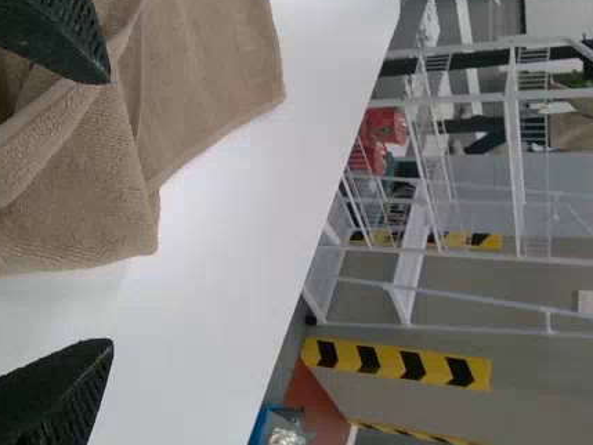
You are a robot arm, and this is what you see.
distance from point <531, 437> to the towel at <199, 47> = 2449 mm
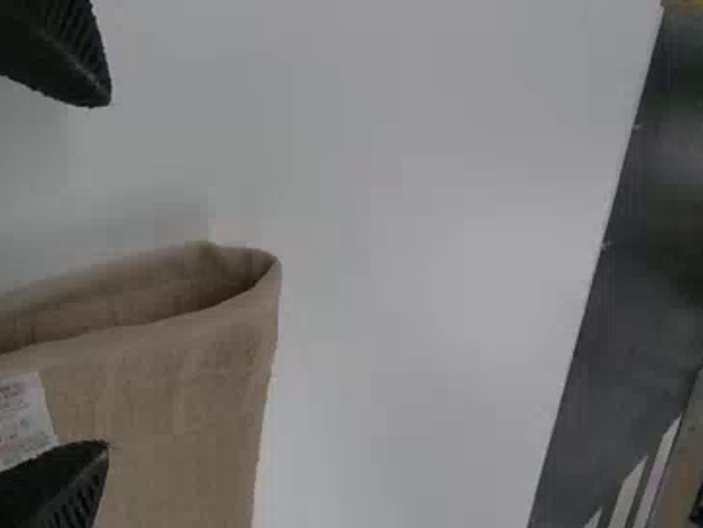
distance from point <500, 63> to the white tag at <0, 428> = 313 mm
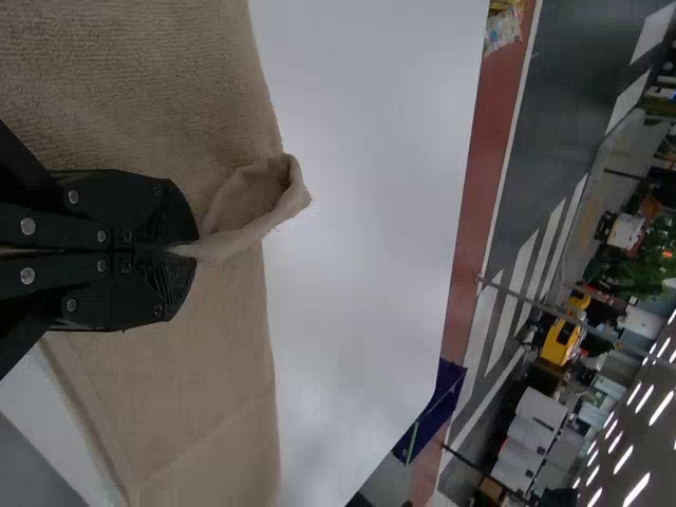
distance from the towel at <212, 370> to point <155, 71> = 241 mm
